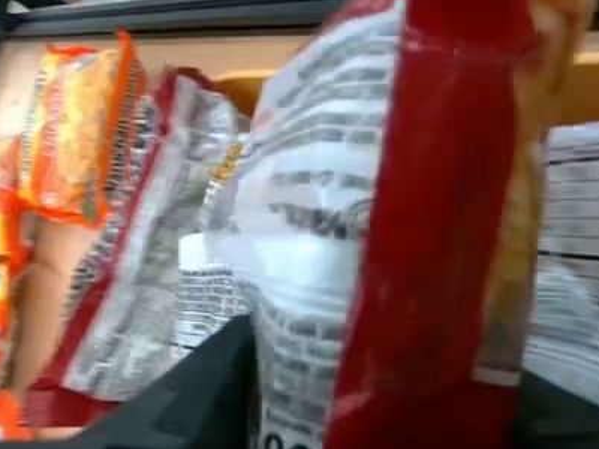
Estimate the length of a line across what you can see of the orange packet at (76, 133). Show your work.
Physical size ≈ 12.4 cm
Edge pixels: (58, 220), (95, 49)
Size in pixels = √((95 - 58)² + (220 - 49)²) = 175 px
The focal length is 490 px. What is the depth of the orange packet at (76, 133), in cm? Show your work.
Distance from the camera = focal length · physical size / size in pixels = 490 · 12.4 / 175 = 34.7 cm
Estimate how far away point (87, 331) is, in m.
0.181
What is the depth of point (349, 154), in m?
0.064
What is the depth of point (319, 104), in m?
0.071
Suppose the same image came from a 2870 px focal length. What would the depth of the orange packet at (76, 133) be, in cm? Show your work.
Distance from the camera = focal length · physical size / size in pixels = 2870 · 12.4 / 175 = 203.4 cm
